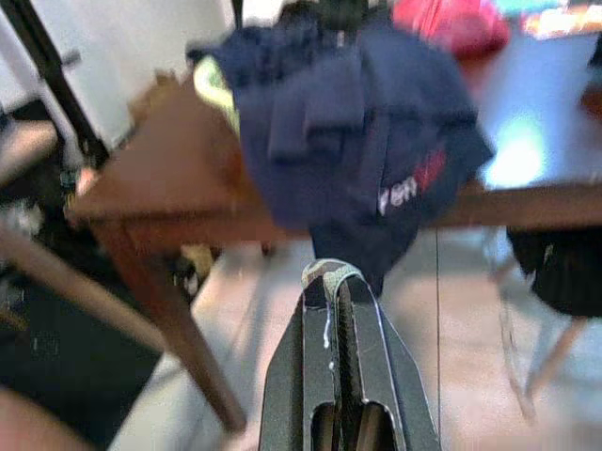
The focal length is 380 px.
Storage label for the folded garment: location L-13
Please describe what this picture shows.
The picture shows a gripper in front of a brown wooden table, with dark blue fabric draped over the table's edge and a light tiled floor below.

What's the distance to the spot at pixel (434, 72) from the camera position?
About 34.9 centimetres.

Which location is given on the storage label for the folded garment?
The location given for the folded garment is L-13.

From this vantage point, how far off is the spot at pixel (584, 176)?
Somewhere near 37.6 centimetres.

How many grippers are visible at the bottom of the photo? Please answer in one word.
One

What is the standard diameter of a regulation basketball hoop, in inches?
A regulation basketball hoop has an inner diameter of 18 inches.

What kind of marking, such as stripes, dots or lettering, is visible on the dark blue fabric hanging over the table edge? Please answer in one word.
Lettering

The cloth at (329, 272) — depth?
10.5 centimetres from the camera.

